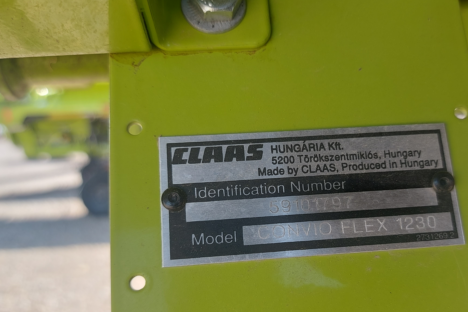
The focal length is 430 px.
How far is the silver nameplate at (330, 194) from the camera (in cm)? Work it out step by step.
Endpoints: (162, 202), (455, 185)
Actual size ~ 10.0 cm
Apparent size = sqrt((455 - 162)**2 + (202 - 185)**2) = 293 px
Depth = focal length * actual size / apparent size = 430 * 10.0 / 293 = 14.7 cm
